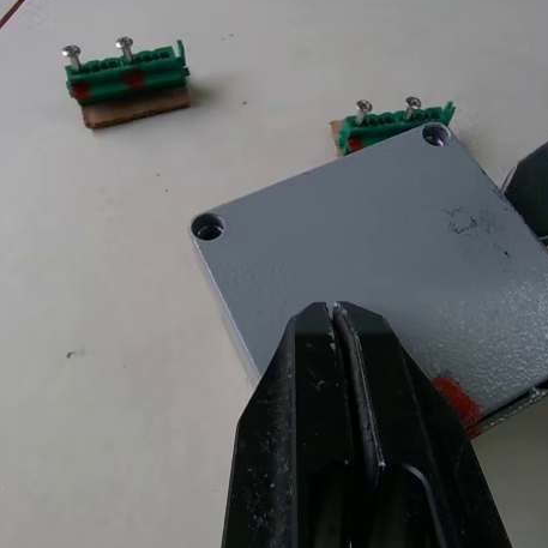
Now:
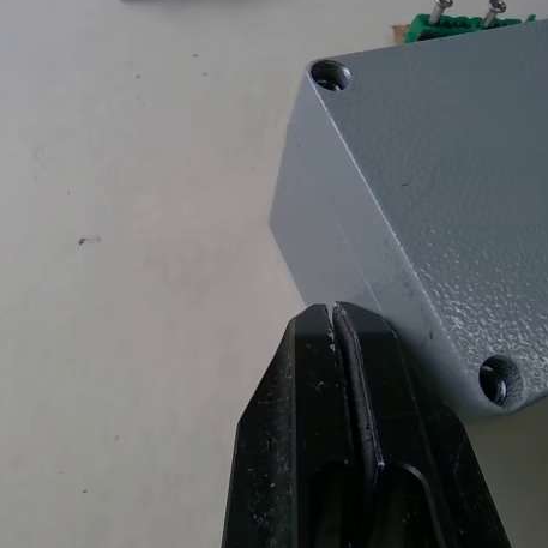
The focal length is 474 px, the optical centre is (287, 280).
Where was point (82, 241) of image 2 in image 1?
[69, 355]
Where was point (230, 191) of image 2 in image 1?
[190, 296]
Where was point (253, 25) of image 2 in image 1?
[207, 139]
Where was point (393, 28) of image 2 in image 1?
[331, 124]
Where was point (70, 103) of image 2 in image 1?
[54, 234]
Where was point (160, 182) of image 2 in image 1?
[131, 296]
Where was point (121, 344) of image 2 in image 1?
[105, 442]
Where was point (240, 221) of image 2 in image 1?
[199, 323]
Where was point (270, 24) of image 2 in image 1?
[221, 136]
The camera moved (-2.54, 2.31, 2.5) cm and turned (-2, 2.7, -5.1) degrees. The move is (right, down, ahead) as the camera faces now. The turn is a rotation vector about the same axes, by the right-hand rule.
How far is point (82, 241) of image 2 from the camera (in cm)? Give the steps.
In image 1: (69, 355)
Lens distortion: small
Without the rotation = (69, 355) rotated by (2, -2.7, 5.1) degrees = (37, 319)
Disparity in y = 319 − 241 = 78 px
Pixels from centre = 319 − 280 = 39 px
Depth = (focal length × move down − pixels from centre × move ahead) / disparity = (474 × 2.31 − 39 × 2.5) / 78 = (1094.94 − 97.5) / 78 = 997.44 / 78 = 12.8 cm
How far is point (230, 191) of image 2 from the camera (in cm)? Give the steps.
In image 1: (190, 296)
Lens distortion: small
Without the rotation = (190, 296) rotated by (2, -2.7, 5.1) degrees = (166, 270)
Disparity in y = 270 − 191 = 79 px
Pixels from centre = 270 − 280 = -10 px
Depth = (focal length × move down − pixels from centre × move ahead) / disparity = (474 × 2.31 − (-10) × 2.5) / 79 = (1094.94 − (-25)) / 79 = 1119.94 / 79 = 14.2 cm
